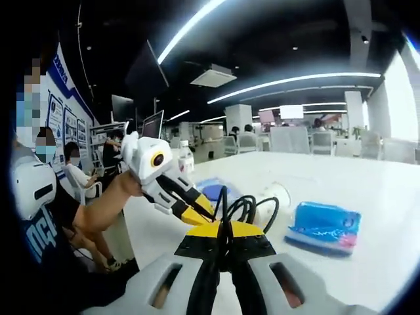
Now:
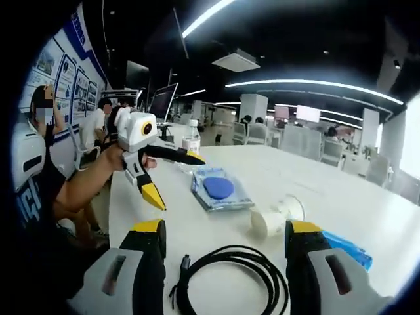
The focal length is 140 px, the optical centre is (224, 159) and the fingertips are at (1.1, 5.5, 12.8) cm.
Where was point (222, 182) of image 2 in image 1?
[218, 187]
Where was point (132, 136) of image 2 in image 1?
[142, 169]
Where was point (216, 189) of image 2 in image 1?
[214, 193]
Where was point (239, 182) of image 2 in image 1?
[233, 185]
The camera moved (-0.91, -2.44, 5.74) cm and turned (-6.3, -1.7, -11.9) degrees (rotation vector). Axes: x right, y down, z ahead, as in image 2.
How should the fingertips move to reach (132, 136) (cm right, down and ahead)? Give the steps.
Same point in image 1: (142, 169)
Lens distortion: too large to triangulate
Depth ≈ 20.0 cm
Right of the camera ≈ -15.7 cm
Down from the camera ≈ -4.1 cm
From the fingertips = (right, down, depth) - fingertips = (-15.7, -4.1, 20.0) - (1.1, 5.5, 12.8) = (-16.8, -9.6, 7.2) cm
Would closing now pinch that exact spot? no
